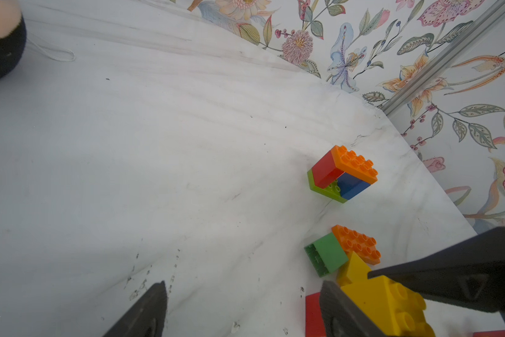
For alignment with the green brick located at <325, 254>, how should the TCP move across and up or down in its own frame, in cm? Right by 8.3 cm; down by 7.3 cm.
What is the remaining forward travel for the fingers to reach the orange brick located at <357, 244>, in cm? ~12.2 cm.
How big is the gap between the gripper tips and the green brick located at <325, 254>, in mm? ~144 mm.
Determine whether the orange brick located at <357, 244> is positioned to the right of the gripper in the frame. Yes.
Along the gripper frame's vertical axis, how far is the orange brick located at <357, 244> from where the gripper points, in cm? Down by 8.7 cm.
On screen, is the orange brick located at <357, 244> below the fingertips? No.
